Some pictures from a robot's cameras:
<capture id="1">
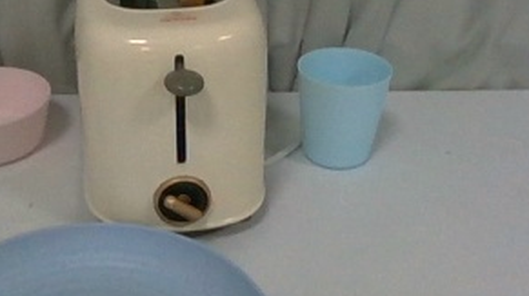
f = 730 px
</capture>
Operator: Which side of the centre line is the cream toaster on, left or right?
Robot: left
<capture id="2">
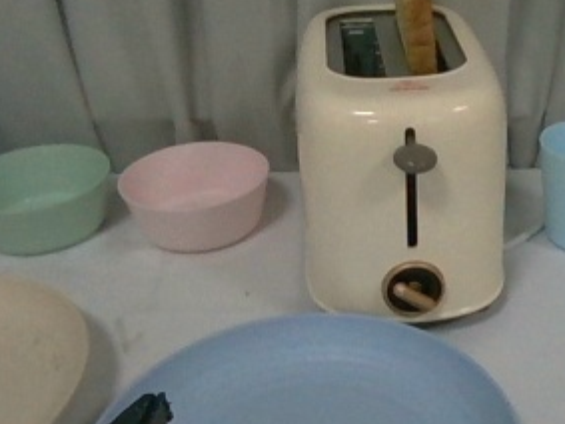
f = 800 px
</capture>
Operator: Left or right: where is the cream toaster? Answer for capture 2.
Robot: right
